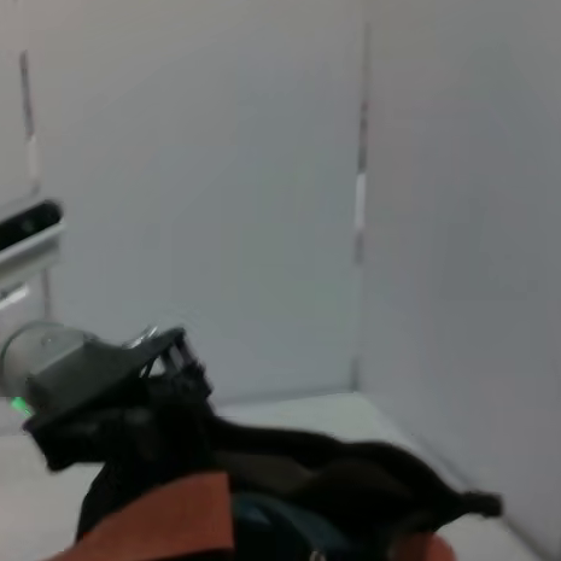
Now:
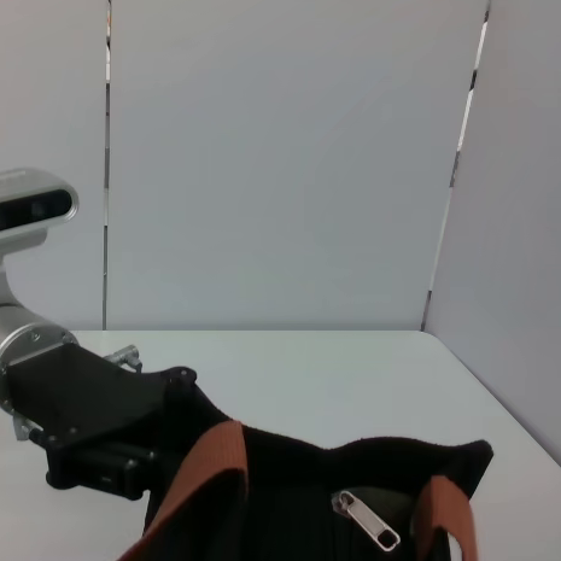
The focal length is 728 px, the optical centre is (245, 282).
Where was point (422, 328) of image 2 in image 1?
[352, 389]
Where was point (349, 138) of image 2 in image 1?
[260, 230]
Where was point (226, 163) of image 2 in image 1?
[152, 264]
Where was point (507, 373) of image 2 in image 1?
[422, 425]
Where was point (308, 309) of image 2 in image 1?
[243, 385]
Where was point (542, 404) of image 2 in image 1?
[452, 451]
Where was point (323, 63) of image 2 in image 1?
[229, 169]
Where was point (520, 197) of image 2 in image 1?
[411, 269]
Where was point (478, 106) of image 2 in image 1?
[368, 192]
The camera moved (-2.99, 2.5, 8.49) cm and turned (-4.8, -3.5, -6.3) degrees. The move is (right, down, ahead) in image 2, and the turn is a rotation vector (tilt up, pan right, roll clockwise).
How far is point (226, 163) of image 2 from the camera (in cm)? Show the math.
Same point in image 1: (152, 264)
Lens distortion: small
Without the rotation = (152, 264) rotated by (4.8, 3.5, 6.3) degrees = (202, 195)
Parallax in y = 195 − 163 = 32 px
Pixels from centre = 195 − 282 = -87 px
Depth = (focal length × move down − pixels from centre × move ahead) ÷ parallax = (728 × 2.5 − (-87) × 8.49) ÷ 32 = (1820 − (-738.63)) ÷ 32 = 2558.63 ÷ 32 = 80.0 cm
